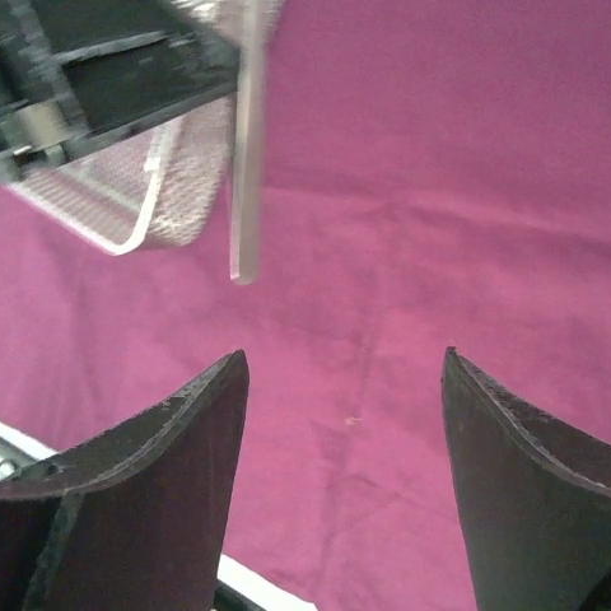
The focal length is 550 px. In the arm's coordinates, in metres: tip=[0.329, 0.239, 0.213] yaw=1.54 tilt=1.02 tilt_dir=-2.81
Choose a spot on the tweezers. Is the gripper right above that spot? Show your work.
Tweezers: pixel (245, 167)
Spot straight below the gripper: (515, 344)
Error right in the image ≈ -0.058 m
Error up in the image ≈ 0.070 m
Image right, in the arm's axes = (cos(yaw), sin(yaw)) = (cos(1.54), sin(1.54)) = (0.031, 1.000)
Image up, in the arm's axes = (-sin(yaw), cos(yaw)) = (-1.000, 0.031)
Move = error right × image right + error up × image up = -0.058 × (0.031, 1.000) + 0.070 × (-1.000, 0.031) = (-0.072, -0.056) m
New position = tip + move = (0.329, 0.239) + (-0.072, -0.056) = (0.257, 0.183) m
Length of the move = √((-0.072)² + (-0.056)²) = 0.091 m
Lined up (within 0.02 m)? 0.091 ≥ 0.02, so no
